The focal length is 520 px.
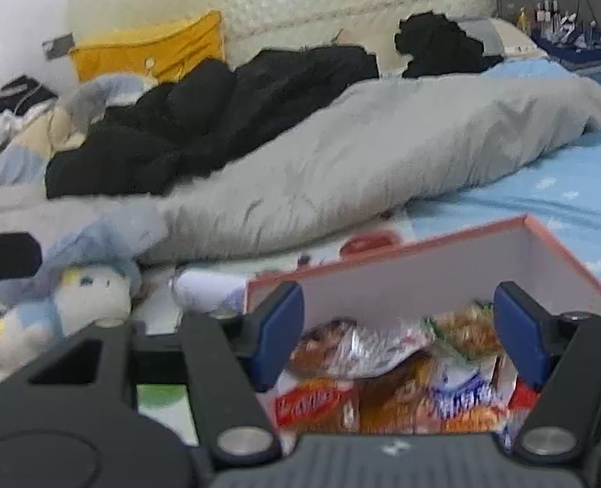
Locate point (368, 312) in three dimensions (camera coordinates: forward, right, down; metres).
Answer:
(0.605, 0.078, 0.081)

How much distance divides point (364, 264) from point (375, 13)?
1660 millimetres

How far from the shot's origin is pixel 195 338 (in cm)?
9.0

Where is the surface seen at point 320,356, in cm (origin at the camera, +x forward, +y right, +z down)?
(57.3, 2.0, 12.6)

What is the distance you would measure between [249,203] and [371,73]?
0.46 metres

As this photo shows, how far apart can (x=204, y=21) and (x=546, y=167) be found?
146.6 cm

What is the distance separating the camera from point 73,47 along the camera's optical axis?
204.0cm

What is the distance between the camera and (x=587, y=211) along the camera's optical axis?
0.70m

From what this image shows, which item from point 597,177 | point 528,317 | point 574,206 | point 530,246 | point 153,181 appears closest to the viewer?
point 528,317

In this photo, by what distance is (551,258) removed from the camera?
20.19 inches

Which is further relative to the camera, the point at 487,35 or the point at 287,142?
the point at 487,35

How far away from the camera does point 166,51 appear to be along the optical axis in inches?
73.16

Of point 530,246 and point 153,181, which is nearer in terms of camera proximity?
point 530,246

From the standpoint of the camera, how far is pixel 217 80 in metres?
1.09

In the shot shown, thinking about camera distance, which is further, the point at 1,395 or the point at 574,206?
the point at 574,206

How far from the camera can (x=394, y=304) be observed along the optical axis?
0.60m

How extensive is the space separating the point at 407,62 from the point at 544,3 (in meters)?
0.88

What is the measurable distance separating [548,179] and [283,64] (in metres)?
0.67

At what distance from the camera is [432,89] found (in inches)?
39.56

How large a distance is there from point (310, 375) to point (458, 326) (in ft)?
0.55

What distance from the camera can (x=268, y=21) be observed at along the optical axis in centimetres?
193.7

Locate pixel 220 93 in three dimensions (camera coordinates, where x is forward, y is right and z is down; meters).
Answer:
(1.083, -0.181, -0.319)

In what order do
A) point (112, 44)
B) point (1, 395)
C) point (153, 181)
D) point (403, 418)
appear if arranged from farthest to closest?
point (112, 44) → point (153, 181) → point (403, 418) → point (1, 395)
